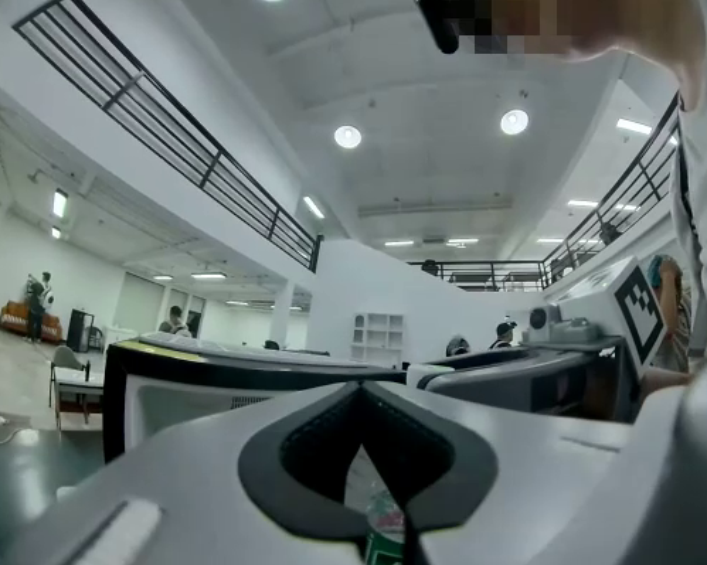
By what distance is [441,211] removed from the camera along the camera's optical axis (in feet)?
21.881

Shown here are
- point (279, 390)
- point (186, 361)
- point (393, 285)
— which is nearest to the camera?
point (186, 361)

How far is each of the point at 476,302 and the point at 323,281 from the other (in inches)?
131.33

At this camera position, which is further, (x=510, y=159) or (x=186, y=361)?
(x=510, y=159)

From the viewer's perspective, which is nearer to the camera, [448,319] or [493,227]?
[448,319]

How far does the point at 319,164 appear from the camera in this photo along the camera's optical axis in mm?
5075

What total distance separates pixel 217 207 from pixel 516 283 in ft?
23.506

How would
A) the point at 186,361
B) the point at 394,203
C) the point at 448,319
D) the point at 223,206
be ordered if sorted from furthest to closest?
the point at 394,203 → the point at 448,319 → the point at 223,206 → the point at 186,361

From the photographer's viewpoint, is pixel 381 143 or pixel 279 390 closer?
pixel 279 390

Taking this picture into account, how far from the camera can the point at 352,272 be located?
4.770 m

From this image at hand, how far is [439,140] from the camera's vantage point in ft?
14.122

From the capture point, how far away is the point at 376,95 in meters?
3.515

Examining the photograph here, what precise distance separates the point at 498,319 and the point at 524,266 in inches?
124.99

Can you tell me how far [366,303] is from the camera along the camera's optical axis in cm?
439.0

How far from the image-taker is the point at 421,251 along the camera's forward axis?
28.471 ft

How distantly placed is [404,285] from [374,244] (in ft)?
15.894

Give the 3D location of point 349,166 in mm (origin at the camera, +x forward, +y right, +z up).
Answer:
(5423, -127, 3210)

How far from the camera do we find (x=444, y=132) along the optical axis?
4079 mm

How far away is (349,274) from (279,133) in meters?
3.331

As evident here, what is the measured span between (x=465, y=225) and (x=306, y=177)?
5.771 metres

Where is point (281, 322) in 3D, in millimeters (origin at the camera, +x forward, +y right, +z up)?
(3873, -1358, -750)

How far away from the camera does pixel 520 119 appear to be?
2.545 meters

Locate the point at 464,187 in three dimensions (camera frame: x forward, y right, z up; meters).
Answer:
(5.539, 3.266, 2.807)
